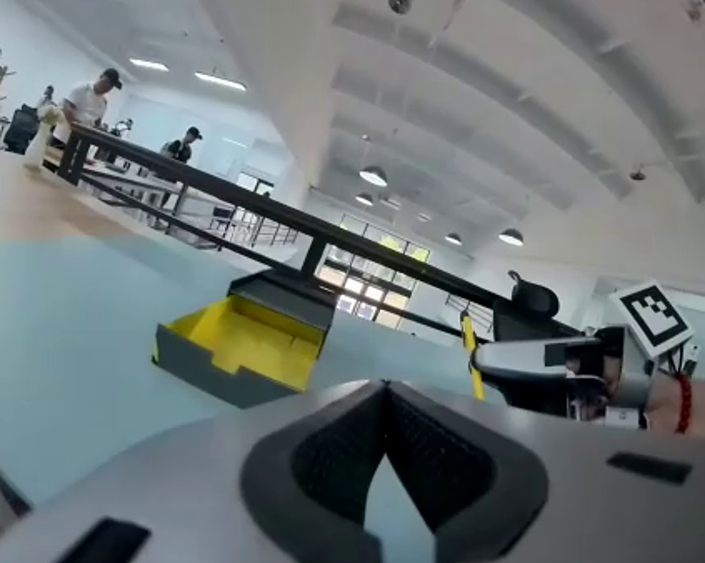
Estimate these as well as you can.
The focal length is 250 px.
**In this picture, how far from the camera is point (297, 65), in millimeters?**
roughly 2614 mm

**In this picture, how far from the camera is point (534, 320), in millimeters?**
roughly 881 mm

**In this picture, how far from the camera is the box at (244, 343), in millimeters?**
roughly 406 mm

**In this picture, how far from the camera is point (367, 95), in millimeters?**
roughly 3679 mm

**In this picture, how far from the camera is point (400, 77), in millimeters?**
roughly 3045 mm

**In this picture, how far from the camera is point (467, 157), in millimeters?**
roughly 4108 mm

